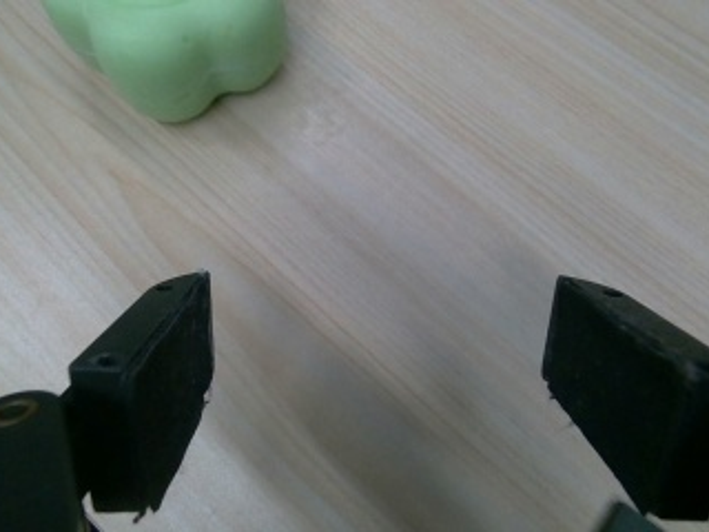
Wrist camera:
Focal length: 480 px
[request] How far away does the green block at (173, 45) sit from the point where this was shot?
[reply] 118 mm
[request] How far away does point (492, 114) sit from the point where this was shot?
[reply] 154 mm
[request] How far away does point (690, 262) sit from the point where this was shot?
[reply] 145 mm
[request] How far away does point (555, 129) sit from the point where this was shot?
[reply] 153 mm
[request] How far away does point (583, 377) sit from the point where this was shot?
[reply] 86 mm
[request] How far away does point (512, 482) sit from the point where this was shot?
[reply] 128 mm
